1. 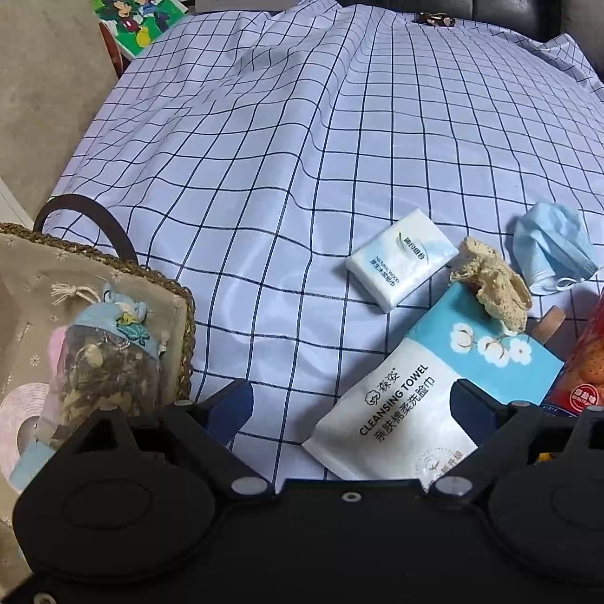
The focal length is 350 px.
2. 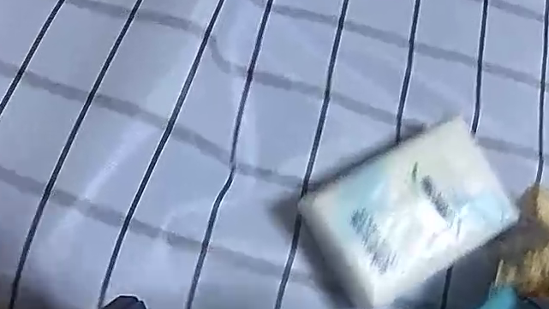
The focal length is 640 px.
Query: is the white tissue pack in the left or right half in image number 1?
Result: right
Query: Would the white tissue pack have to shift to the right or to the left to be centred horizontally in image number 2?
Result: left
